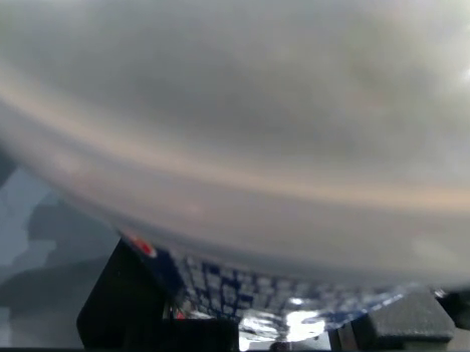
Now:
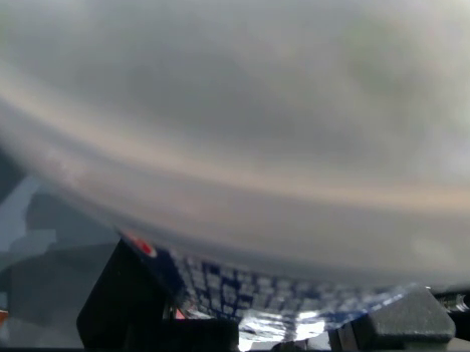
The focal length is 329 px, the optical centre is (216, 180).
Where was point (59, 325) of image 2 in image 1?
[36, 331]
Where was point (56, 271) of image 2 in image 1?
[31, 279]
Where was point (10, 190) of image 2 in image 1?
out of view
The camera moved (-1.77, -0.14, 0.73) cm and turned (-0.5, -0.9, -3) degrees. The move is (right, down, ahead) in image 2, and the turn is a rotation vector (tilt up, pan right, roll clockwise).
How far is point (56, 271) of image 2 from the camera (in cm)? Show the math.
Match in image 1: (31, 279)
Lens distortion: small
Without the rotation = (31, 279) rotated by (0.5, 0.9, 3) degrees = (33, 265)
Disparity in x = 33 − 56 = -23 px
Pixels from centre = 33 − 216 = -183 px
Depth = (focal length × move right − pixels from centre × move ahead) ÷ disparity = (329 × (-1.77) − (-183) × 0.73) ÷ (-23) = (-582.33 − (-133.59)) ÷ (-23) = -448.74 ÷ (-23) = 19.5 cm
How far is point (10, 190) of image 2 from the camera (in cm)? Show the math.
Match in image 1: out of view, so can't triangulate
Depth ≈ 20.8 cm
